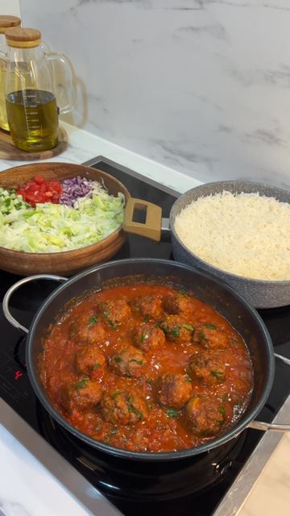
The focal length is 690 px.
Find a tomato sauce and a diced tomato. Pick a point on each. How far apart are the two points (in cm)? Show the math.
Tomato sauce: pixel (146, 368), depth ≈ 87.5 cm
Diced tomato: pixel (40, 191), depth ≈ 114.7 cm
Offset across the image ≈ 30.5 cm
Depth offset = 114.7 - 87.5 = 27.2 cm
Total distance = √(offset across the image² + depth offset²) = √(30.5² + 27.2²) = 40.9 cm
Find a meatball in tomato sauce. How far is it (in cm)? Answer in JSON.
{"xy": [123, 407], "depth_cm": 82.2}
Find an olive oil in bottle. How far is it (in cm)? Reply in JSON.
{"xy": [32, 119], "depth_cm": 123.9}
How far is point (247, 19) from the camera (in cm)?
103.7
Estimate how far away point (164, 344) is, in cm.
90.4
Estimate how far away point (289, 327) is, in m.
0.989
